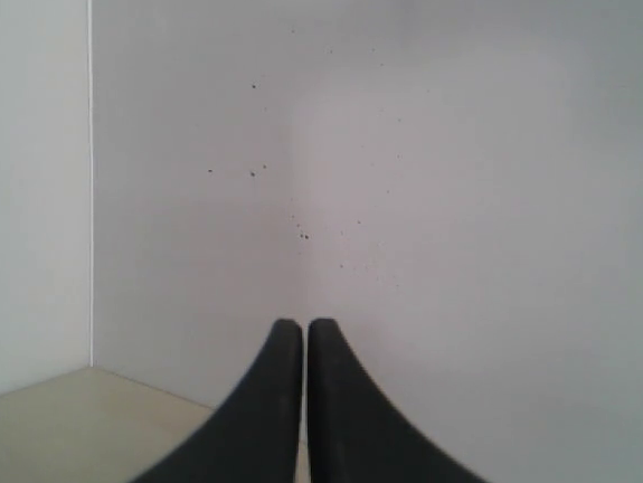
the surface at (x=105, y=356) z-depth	40.2 inches
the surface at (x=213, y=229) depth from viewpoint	32.2 inches
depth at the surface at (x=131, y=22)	33.6 inches
